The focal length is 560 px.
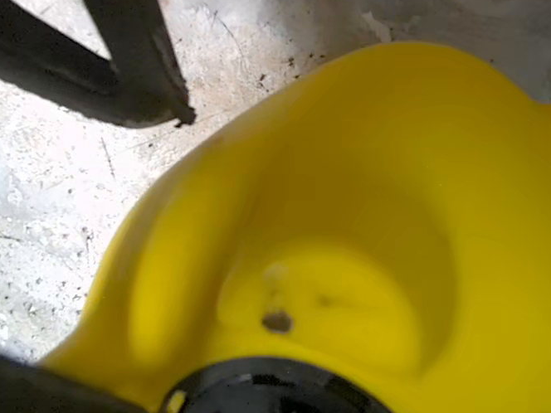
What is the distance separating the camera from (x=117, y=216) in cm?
18.1

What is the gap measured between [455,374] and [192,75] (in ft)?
0.382

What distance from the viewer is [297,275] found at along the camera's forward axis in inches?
2.92

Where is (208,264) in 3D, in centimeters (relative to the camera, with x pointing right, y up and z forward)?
(-1.0, -0.8, 8.6)

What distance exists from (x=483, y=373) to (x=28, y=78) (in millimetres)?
89

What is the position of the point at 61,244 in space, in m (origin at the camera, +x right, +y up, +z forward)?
(-0.070, -0.010, 0.186)

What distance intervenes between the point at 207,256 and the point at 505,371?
4.5 centimetres

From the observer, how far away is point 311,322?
77 millimetres

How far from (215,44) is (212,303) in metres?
0.098

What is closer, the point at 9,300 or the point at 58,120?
the point at 58,120

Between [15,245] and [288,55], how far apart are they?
0.107 meters

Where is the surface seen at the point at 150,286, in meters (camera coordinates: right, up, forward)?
(-0.019, -0.011, 0.089)

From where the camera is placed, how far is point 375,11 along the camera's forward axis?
0.516ft

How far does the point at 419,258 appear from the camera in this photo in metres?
0.077

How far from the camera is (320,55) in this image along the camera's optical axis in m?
0.162

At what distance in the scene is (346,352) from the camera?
7.8 cm

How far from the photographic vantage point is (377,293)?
2.88 inches

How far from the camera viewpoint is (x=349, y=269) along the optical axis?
7.3 cm
